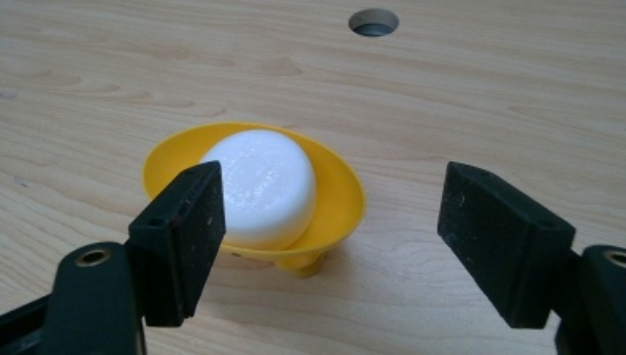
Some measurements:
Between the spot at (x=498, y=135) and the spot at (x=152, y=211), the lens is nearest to the spot at (x=152, y=211).
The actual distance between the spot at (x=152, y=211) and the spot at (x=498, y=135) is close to 0.253 m.
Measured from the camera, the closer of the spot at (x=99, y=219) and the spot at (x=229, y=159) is the spot at (x=229, y=159).
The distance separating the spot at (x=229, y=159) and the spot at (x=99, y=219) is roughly 0.130 m.
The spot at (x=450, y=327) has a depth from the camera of 0.188 m.
